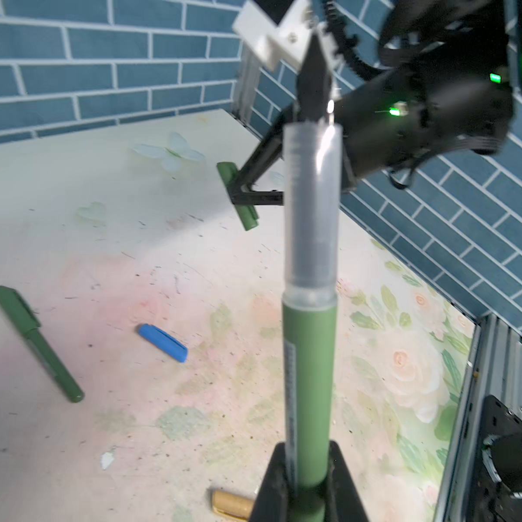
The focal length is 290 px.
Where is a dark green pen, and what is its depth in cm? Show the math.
Pixel: (15, 307)
Endpoints: (0, 286), (81, 400)
Apparent size = √((81 - 0)² + (400 - 286)²) = 140 px
True size ≈ 14.3 cm
Depth = focal length × true size / apparent size = 290 × 14.3 / 140 = 29.6 cm
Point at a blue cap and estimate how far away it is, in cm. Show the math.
Pixel: (165, 343)
Endpoints: (140, 326), (186, 356)
Apparent size = √((186 - 140)² + (356 - 326)²) = 55 px
True size ≈ 6.0 cm
Depth = focal length × true size / apparent size = 290 × 6.0 / 55 = 31.6 cm
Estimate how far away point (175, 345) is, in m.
0.326
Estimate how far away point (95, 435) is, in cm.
26.4
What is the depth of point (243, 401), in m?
0.331
